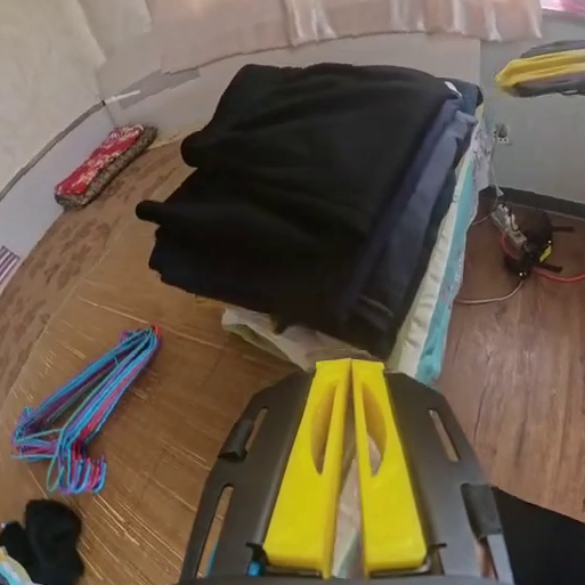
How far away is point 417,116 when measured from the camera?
319 millimetres

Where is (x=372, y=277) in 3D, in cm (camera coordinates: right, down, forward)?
(7.0, -1.4, 28.0)

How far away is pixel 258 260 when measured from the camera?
0.33 metres

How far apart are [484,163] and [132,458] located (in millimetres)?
1362

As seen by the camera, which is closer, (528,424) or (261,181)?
(261,181)

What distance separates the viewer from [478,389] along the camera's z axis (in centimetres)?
86.7

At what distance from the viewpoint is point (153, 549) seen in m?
0.38

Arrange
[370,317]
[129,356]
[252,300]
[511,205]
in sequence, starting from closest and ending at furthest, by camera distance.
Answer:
[370,317] → [252,300] → [129,356] → [511,205]

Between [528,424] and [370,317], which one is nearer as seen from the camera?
[370,317]

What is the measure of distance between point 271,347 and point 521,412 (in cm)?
81.4

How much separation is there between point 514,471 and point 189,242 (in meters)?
0.97

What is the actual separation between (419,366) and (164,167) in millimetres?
1372

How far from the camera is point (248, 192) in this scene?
33.1 centimetres

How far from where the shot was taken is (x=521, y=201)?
1.28 m

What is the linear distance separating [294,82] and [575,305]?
1.23 meters

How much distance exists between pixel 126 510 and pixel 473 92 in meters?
0.95

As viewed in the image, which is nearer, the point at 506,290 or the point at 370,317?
the point at 370,317

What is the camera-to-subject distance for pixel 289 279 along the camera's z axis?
310mm

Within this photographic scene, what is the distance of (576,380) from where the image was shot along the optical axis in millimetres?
757

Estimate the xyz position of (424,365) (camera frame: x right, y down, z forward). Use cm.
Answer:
(20.7, 11.1, 46.7)

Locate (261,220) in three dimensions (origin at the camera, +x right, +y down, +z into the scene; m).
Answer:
(-0.030, -0.069, 0.314)

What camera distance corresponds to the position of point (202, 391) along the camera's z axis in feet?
1.76

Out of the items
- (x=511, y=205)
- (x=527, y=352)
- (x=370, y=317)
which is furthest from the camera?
(x=511, y=205)
